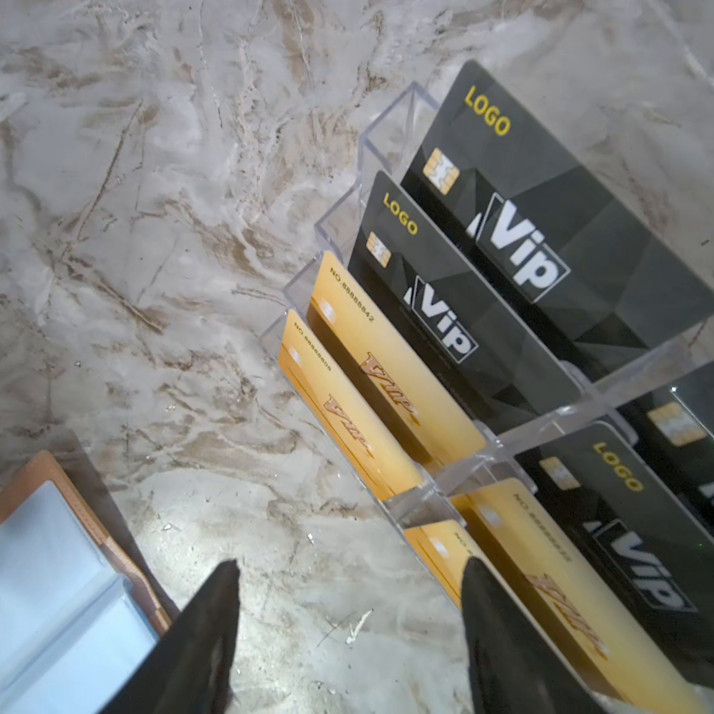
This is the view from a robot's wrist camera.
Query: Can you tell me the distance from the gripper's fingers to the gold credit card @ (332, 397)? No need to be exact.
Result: Approx. 9 cm.
